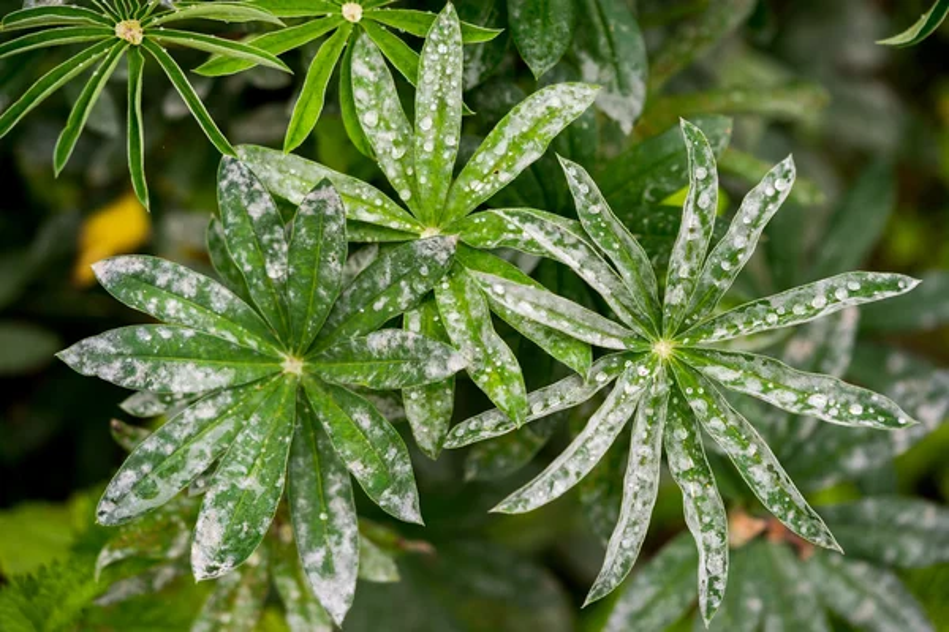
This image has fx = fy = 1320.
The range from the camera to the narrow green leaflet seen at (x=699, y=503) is 35.9cm.
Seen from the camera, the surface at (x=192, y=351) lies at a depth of 36.1cm.
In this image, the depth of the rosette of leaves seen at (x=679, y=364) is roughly 36.4cm.
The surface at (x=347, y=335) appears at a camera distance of 37.0cm.
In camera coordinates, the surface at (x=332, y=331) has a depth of 37.3cm.
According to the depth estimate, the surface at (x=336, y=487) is 37.9cm from the camera.
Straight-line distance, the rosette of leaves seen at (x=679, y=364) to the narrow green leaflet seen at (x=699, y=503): 3.8cm.
